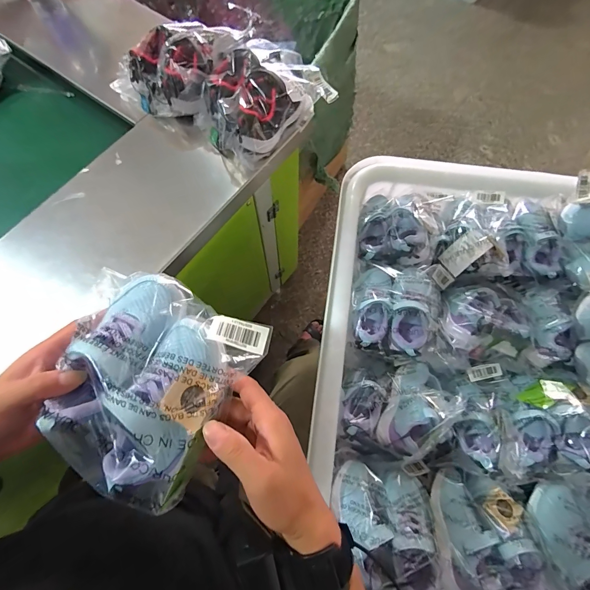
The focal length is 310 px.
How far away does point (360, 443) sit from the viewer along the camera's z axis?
0.497 m

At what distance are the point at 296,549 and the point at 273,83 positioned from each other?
604mm

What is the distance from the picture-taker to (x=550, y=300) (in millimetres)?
552

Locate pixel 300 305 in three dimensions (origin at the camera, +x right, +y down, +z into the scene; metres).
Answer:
(0.022, 0.040, 1.205)

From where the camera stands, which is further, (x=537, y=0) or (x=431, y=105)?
(x=537, y=0)

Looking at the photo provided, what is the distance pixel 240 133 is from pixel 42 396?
0.431m

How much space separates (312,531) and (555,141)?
1877 millimetres

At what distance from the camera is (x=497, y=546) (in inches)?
17.21

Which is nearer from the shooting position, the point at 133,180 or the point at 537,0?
the point at 133,180

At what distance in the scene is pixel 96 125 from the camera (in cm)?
59.0

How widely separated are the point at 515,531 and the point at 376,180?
1.981ft

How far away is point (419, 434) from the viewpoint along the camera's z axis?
47.1 cm

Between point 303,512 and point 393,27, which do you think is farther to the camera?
point 393,27

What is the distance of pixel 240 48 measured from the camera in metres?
0.521

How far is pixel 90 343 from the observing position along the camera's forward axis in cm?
27.1

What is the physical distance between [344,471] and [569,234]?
0.571 metres

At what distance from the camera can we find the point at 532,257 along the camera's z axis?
0.557 metres

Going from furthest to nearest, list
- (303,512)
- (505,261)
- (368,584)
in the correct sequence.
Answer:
(505,261) → (368,584) → (303,512)

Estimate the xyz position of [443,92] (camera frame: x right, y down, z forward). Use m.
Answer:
(0.739, -1.008, 1.570)

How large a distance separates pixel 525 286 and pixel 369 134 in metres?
1.156

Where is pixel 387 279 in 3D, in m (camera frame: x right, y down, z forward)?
(0.161, -0.027, 0.549)

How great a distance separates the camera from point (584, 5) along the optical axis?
1722mm

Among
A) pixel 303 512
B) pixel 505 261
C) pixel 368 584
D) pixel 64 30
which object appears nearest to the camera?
pixel 303 512
